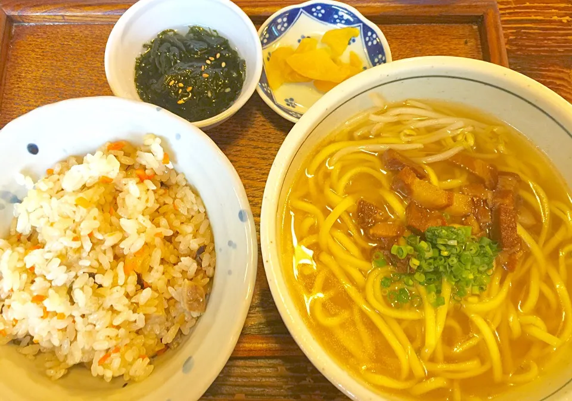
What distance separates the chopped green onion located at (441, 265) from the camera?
0.256 m
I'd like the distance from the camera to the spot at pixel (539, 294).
0.273 m
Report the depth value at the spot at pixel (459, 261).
0.256 m
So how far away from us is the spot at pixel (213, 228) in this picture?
0.292 m
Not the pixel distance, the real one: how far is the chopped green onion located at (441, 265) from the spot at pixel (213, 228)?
0.125 m
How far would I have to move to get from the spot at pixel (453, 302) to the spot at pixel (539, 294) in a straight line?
0.046 m
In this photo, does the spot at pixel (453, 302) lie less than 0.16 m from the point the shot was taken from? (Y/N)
N
